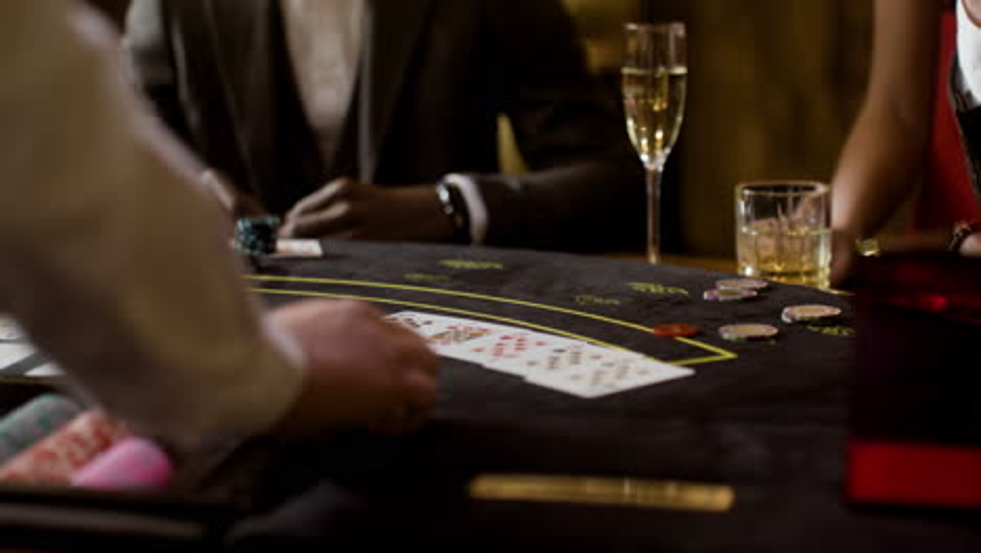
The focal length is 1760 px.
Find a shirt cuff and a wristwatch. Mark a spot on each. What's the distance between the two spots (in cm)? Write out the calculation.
Shirt cuff: pixel (472, 206), depth ≈ 177.8 cm
Wristwatch: pixel (453, 210), depth ≈ 178.5 cm
Offset across the image ≈ 2.0 cm
Depth offset = 178.5 - 177.8 = 0.7 cm
Straight-line distance = √(offset across the image² + depth offset²) = √(2.0² + 0.7²) = 2.1 cm
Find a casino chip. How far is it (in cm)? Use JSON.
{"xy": [747, 332], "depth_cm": 118.2}
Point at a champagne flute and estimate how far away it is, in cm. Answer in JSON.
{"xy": [655, 105], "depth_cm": 145.4}
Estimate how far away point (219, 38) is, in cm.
203.1
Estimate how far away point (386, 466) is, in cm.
97.1
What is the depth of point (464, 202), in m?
1.789
